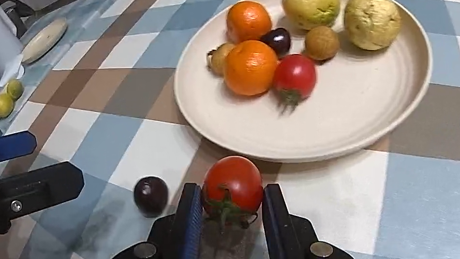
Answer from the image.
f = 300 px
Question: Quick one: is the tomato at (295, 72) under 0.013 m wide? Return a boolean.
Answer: False

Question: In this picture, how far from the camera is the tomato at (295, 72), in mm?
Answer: 193

